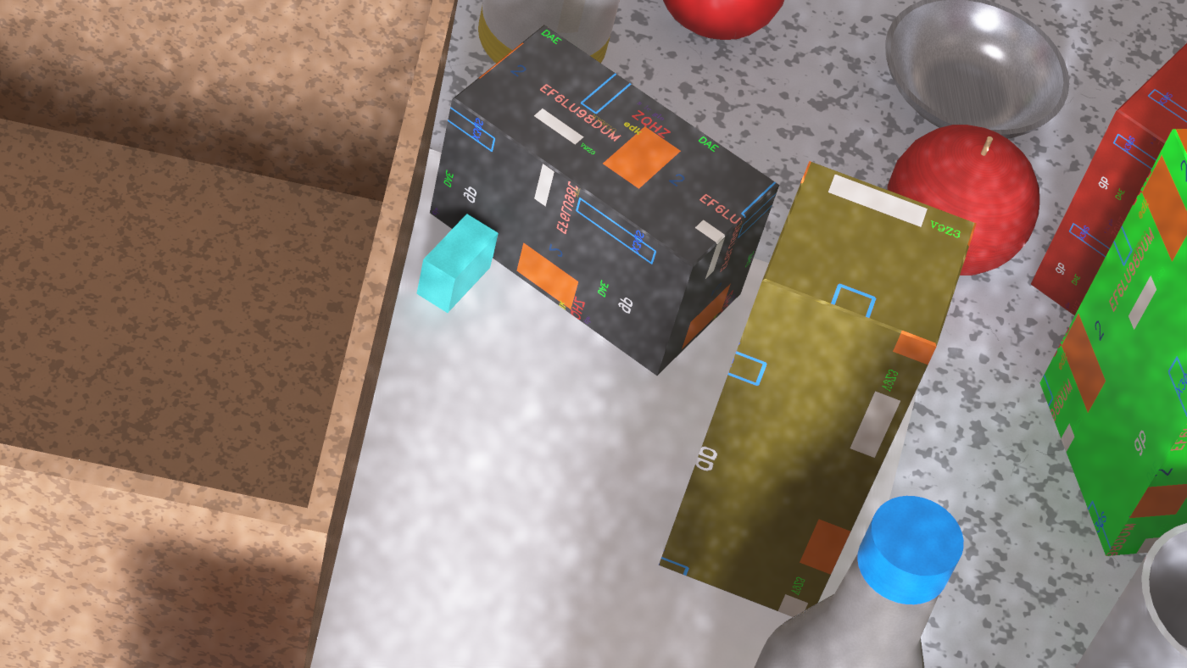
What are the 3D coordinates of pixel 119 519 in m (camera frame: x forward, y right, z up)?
(0.849, -0.157, -0.061)

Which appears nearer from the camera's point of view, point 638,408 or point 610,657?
point 610,657

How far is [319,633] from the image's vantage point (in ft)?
3.323

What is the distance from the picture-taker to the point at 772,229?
1.192 metres

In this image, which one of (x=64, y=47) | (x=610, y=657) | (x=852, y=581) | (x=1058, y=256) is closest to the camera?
(x=852, y=581)

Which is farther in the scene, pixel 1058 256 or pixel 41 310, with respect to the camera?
pixel 1058 256

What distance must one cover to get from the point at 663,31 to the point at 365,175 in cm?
19.7

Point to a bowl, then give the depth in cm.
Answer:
(976, 66), 127.8 cm

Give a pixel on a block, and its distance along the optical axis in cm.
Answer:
(457,263), 111.0 cm

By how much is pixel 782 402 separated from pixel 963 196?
226mm

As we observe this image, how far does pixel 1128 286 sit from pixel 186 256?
1.321 ft

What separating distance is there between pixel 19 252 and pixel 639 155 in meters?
0.269

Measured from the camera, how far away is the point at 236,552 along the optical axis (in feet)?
2.805

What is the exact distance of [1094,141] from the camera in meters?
1.266

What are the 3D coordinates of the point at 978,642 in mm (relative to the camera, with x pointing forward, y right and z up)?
(1070, 160, -129)

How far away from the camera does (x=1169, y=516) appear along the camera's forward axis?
109.2 centimetres

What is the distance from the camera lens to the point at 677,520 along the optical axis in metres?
1.034

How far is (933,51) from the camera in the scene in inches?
50.26

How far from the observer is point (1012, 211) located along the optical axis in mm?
1151
